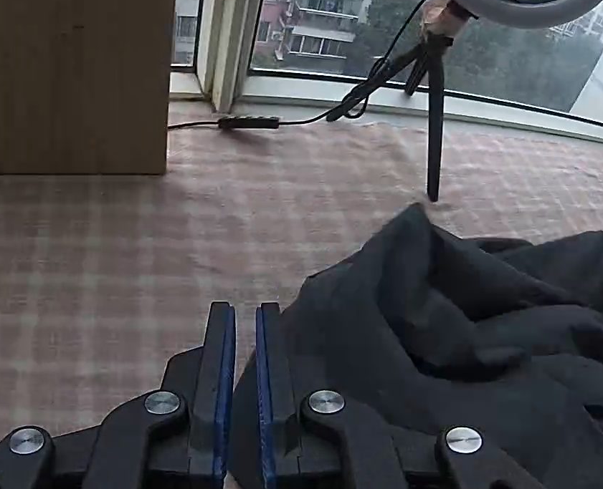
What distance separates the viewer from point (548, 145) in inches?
27.96

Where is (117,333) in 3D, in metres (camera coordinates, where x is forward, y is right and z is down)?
(0.327, -0.144, 0.074)

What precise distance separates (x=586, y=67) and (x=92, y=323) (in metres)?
0.914

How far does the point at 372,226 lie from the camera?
46.9cm

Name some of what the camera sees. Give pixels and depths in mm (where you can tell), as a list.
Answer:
- garment (472, 345)
- checked cover (27, 288): 325 mm

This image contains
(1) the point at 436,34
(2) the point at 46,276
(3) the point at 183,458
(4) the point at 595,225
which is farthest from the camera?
(4) the point at 595,225

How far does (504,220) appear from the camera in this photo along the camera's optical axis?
1.766 feet

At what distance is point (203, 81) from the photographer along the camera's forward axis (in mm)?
518

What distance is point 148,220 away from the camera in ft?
1.322

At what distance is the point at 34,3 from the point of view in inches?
10.63

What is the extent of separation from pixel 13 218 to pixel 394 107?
1.692 feet

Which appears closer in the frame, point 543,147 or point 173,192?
point 173,192

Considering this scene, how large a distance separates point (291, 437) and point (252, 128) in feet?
1.577

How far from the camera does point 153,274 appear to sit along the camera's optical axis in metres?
0.369

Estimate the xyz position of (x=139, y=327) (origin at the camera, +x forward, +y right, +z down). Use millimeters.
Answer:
(337, -129, 70)

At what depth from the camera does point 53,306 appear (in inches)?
12.74

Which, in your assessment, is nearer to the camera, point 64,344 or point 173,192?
point 64,344

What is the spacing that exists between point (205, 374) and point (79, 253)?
1.052 ft
